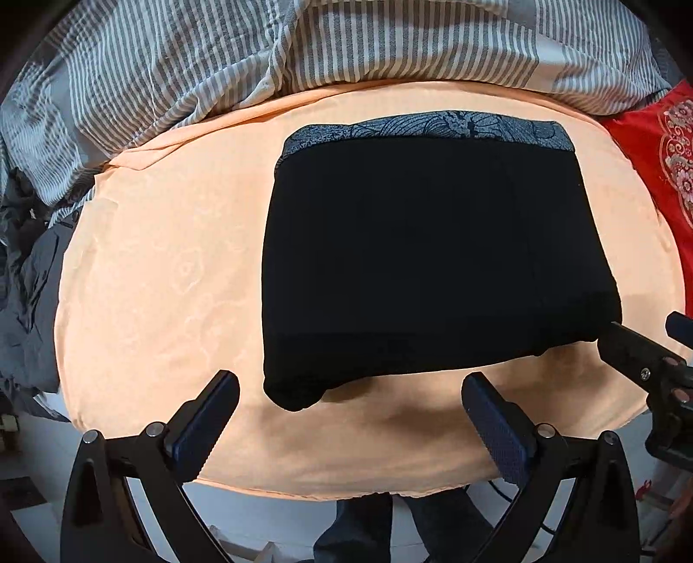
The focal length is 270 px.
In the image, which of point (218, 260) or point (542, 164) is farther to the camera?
point (218, 260)

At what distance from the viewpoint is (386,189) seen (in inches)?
6.61

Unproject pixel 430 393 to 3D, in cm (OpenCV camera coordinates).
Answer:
(7.5, 9.0, 21.0)

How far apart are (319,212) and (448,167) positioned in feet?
0.325

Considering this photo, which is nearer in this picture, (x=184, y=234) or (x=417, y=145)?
(x=417, y=145)

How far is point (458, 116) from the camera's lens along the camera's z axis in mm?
171

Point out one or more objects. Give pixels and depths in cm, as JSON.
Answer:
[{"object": "peach cloth", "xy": [165, 269], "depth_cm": 26.9}, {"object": "folded black pants", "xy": [433, 260], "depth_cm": 15.5}]

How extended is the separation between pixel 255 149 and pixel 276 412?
0.321m

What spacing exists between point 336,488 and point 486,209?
289mm

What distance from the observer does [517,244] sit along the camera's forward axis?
5.92 inches

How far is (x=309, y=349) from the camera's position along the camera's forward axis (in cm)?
15.2

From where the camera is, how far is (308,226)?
0.170 metres

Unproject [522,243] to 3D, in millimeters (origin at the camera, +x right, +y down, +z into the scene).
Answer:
(121, -32, 150)

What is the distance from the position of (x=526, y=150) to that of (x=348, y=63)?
0.899 feet

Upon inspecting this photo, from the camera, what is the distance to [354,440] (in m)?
0.210

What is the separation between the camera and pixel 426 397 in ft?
0.690

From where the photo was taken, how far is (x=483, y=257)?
152mm
